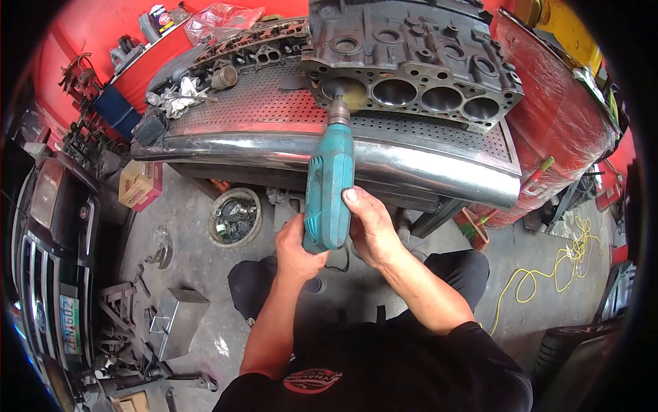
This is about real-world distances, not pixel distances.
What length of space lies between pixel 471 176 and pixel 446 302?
22.9cm

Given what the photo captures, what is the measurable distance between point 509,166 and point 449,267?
28.8 cm

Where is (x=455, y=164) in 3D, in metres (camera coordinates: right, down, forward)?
(0.241, -0.087, 0.318)

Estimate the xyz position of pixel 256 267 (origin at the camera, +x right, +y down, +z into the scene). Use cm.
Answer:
(-15.6, 12.9, 47.7)

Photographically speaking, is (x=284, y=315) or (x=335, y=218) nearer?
(x=335, y=218)

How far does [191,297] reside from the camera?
82.1 centimetres

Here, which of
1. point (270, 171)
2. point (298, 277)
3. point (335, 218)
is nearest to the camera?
point (335, 218)

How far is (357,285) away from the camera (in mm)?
883

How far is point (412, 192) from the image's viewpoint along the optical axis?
55.7cm

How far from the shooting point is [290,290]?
326mm

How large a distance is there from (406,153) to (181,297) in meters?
1.02

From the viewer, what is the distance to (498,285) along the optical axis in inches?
28.02

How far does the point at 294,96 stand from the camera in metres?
0.44

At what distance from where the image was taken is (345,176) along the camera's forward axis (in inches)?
10.16

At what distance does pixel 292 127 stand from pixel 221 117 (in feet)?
0.74

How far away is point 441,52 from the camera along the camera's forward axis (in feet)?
0.66

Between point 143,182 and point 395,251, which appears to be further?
point 143,182

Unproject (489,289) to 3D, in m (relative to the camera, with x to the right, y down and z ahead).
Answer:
(0.805, 0.364, 0.722)

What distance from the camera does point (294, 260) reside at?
30.6cm

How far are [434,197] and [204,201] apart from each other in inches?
47.05

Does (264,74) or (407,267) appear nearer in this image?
(407,267)

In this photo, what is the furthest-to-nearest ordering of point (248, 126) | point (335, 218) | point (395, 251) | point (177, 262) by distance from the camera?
point (177, 262) > point (248, 126) > point (395, 251) > point (335, 218)

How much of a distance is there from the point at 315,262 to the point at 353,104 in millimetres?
266
